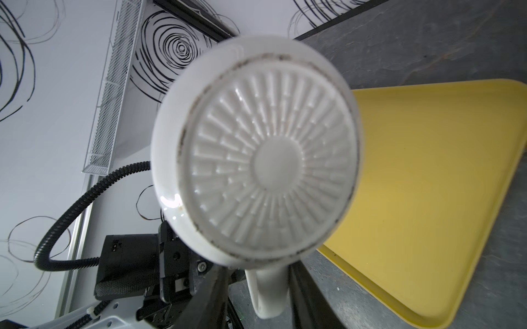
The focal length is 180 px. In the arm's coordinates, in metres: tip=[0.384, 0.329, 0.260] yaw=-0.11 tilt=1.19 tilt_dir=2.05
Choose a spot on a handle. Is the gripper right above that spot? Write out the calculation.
Handle: pixel (268, 281)
Going straight down, the gripper lands at: (414, 257)
Offset right in the image ≈ 0.010 m (as if seen from straight overhead; perspective puts the point's pixel left of the landing spot)
Offset up in the image ≈ -0.005 m
Image right, in the arm's axes = (cos(yaw), sin(yaw)) = (cos(-0.11), sin(-0.11)) = (0.994, -0.110)
Image up, in the arm's axes = (-sin(yaw), cos(yaw)) = (0.110, 0.994)
Move = offset right · image right + offset up · image up = 0.010 · (0.994, -0.110) + (-0.005) · (0.110, 0.994) = (0.009, -0.006) m
Target = tip + move = (0.384, 0.329) + (0.009, -0.006) = (0.393, 0.323) m
Length of the move = √(0.009² + (-0.006)²) = 0.011 m
Lined up (within 0.02 m)? 0.011 < 0.02, so yes
